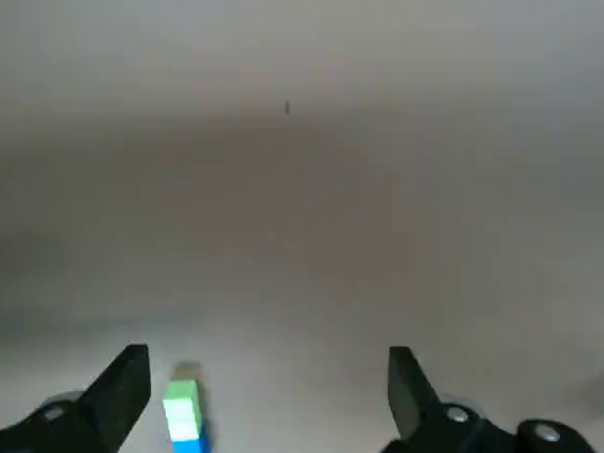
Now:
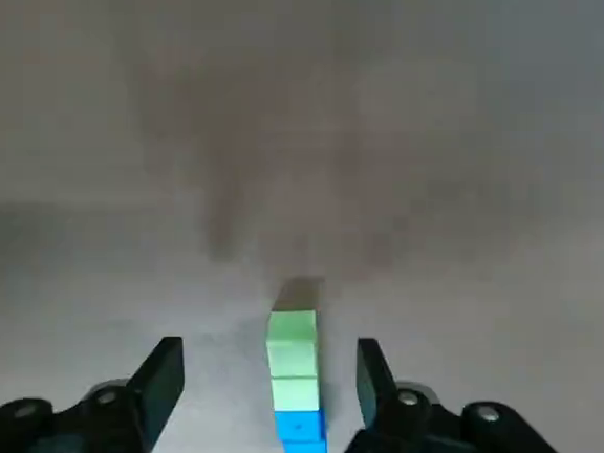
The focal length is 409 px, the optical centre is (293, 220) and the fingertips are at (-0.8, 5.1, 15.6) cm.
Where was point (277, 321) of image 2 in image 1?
[172, 386]
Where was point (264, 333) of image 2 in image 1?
[162, 395]
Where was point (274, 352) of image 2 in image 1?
[169, 406]
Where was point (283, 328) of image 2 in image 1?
[177, 391]
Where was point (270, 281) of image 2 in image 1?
[167, 364]
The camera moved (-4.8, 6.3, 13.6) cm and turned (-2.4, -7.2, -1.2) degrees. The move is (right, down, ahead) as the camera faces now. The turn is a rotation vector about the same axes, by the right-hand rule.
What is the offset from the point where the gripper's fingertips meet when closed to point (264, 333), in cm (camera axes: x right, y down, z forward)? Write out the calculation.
In image 1: (162, 395)
Lens distortion: small
Corrected for the turn = (162, 395) rotated by (2.4, 7.2, 1.2) degrees = (215, 368)
Parallax in x = 215 - 264 = -49 px
Pixels from centre = 215 - 293 = -78 px
Depth = (focal length * move right - pixels from centre * move ahead) / parallax = (409 * (-4.8) - (-78) * 13.6) / (-49) = (-1963.2 - (-1060.8)) / (-49) = -902.4 / (-49) = 18.4 cm
Right of the camera = (x - centre x) * depth / focal length = (264 - 293) * 18.4 / 409 = -1.3 cm
Down from the camera = (y - centre y) * depth / focal length = (333 - 220) * 18.4 / 409 = 5.1 cm
From the fingertips = (right, down, depth) - fingertips = (-1.3, 5.1, 18.4) - (-0.8, 5.1, 15.6) = (-0.5, 0.0, 2.8) cm
If I closed now, would that point be between the fingertips? no
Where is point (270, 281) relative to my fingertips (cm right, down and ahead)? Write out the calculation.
In image 1: (167, 364)
Lens distortion: small
Corrected for the turn = (167, 364) rotated by (2.4, 7.2, 1.2) degrees = (220, 339)
Parallax in y = 339 - 281 = 58 px
Pixels from centre = 339 - 220 = 119 px
Depth = (focal length * move down - pixels from centre * move ahead) / parallax = (409 * 6.3 - 119 * 13.6) / 58 = (2576.7 - 1618.4) / 58 = 958.3 / 58 = 16.5 cm
Right of the camera = (x - centre x) * depth / focal length = (270 - 293) * 16.5 / 409 = -0.9 cm
Down from the camera = (y - centre y) * depth / focal length = (281 - 220) * 16.5 / 409 = 2.5 cm
From the fingertips = (right, down, depth) - fingertips = (-0.9, 2.5, 16.5) - (-0.8, 5.1, 15.6) = (-0.1, -2.6, 0.9) cm
If I closed now, would that point be between the fingertips? no
